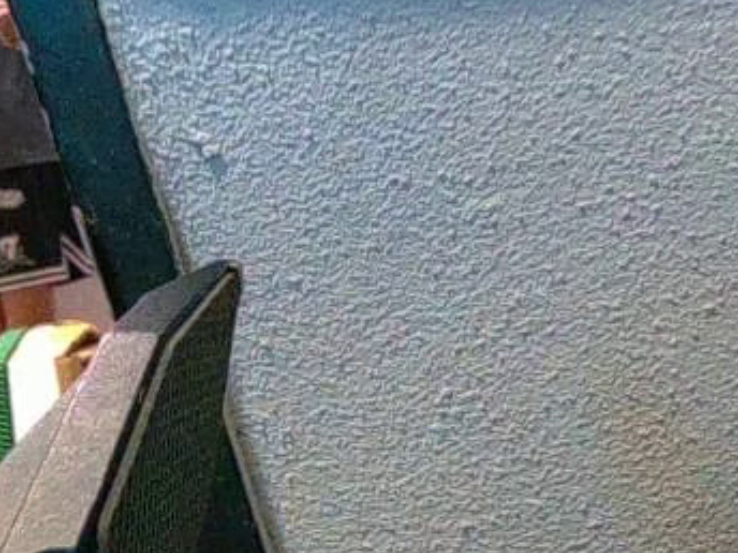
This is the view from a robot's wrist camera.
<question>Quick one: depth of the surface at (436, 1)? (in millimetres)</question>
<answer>251 millimetres</answer>
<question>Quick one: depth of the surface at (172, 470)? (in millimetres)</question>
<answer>89 millimetres</answer>
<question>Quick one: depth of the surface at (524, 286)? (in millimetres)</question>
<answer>286 millimetres</answer>
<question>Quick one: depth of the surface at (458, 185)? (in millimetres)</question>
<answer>272 millimetres</answer>
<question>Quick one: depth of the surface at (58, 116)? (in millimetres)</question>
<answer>256 millimetres</answer>
